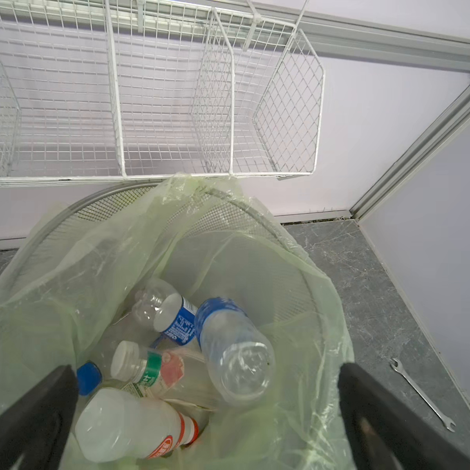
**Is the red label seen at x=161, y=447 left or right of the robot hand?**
left

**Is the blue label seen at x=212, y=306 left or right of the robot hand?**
right

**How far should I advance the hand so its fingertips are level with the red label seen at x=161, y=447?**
10.2 cm

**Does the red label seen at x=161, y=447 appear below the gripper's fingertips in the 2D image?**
yes

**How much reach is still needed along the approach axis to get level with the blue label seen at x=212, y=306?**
19.4 cm

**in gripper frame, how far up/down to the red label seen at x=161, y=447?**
down: 24.4 cm

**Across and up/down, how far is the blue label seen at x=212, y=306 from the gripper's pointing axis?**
right: 1.6 cm, down: 13.8 cm

